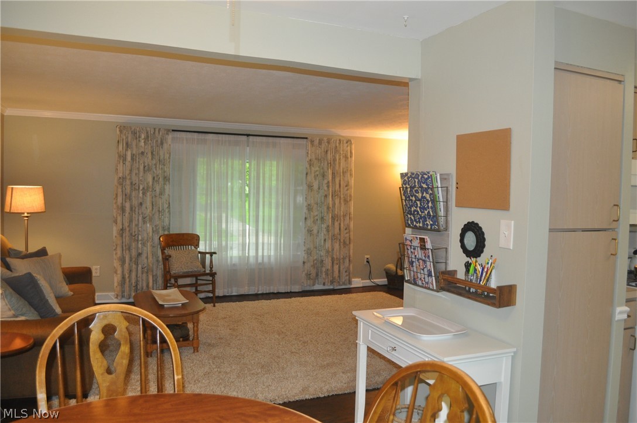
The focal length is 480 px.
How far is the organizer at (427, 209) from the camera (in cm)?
266.4
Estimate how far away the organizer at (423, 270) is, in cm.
265.4
